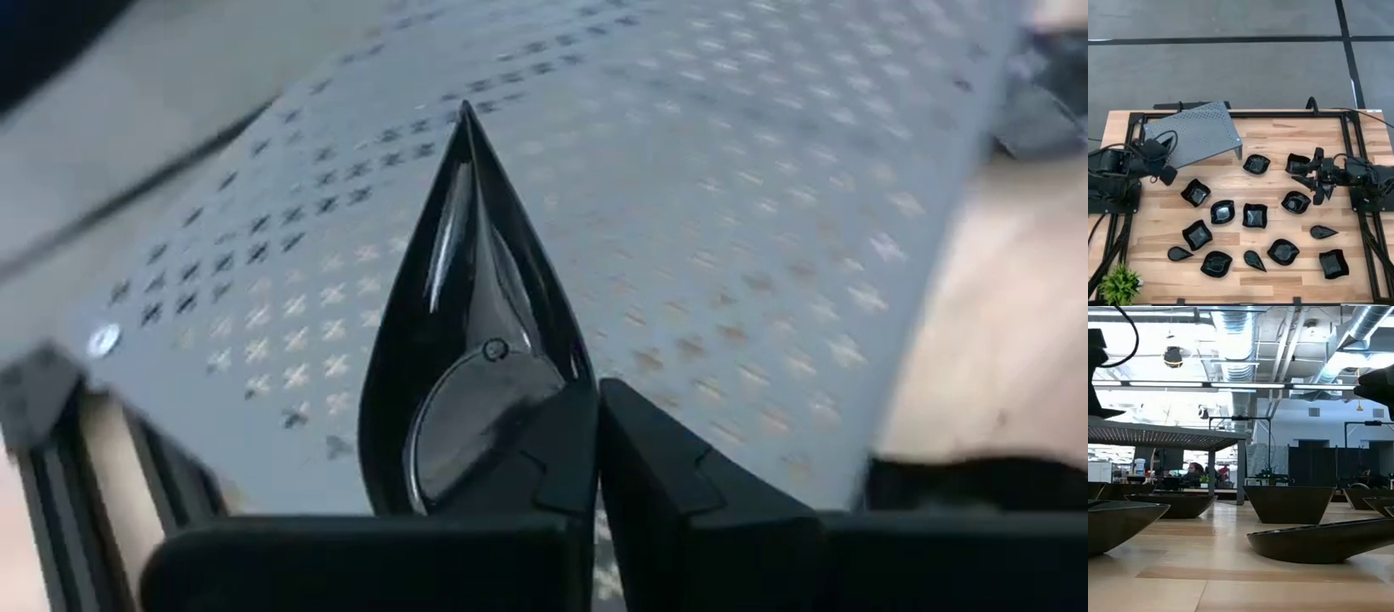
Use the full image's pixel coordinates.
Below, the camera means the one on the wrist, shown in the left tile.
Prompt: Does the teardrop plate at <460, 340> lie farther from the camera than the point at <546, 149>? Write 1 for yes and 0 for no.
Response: 0

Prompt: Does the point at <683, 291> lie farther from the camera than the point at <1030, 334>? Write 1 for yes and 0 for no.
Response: 0

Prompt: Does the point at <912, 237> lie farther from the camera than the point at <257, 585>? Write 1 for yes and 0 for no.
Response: 1

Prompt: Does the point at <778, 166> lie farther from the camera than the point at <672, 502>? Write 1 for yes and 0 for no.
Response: 1

